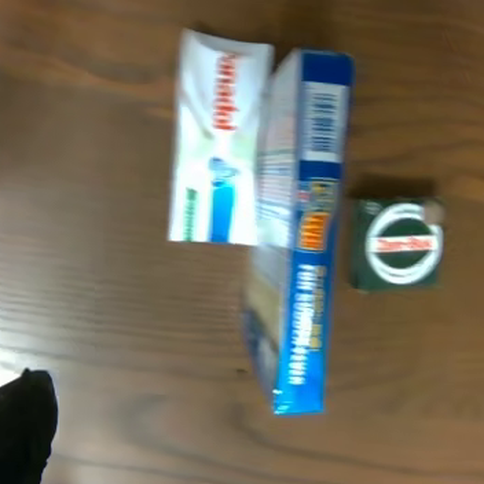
line length the small dark green box located at (399, 246) to the white box located at (222, 138)	0.140 m.
physical length of the white box located at (222, 138)	0.117 m.
the small dark green box located at (399, 246) camera range	0.305 m.
camera depth of the blue box located at (300, 235)	0.202 m.
the white box located at (222, 138) width	0.047 m.
the white box located at (222, 138) depth value	0.256 m.
